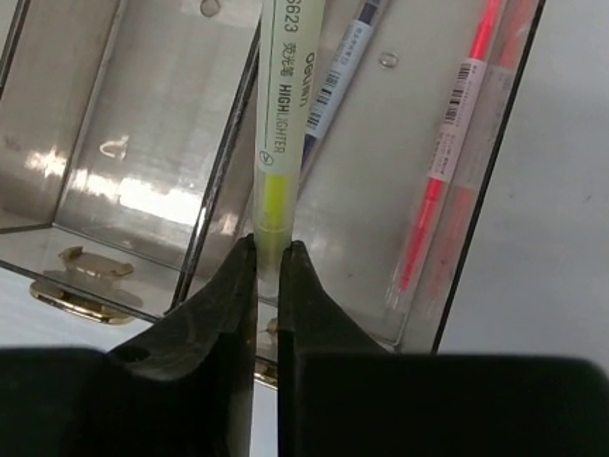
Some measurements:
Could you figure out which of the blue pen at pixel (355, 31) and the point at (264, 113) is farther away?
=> The blue pen at pixel (355, 31) is the more distant one.
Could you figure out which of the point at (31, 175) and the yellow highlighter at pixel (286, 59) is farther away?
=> The point at (31, 175) is the more distant one.
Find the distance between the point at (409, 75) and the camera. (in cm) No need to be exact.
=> Maybe 22 cm.
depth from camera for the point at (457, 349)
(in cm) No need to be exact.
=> About 23 cm from the camera.
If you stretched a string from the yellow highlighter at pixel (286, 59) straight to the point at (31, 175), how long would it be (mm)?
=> About 152 mm, straight-line.
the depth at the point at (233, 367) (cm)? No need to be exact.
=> Its depth is about 10 cm.
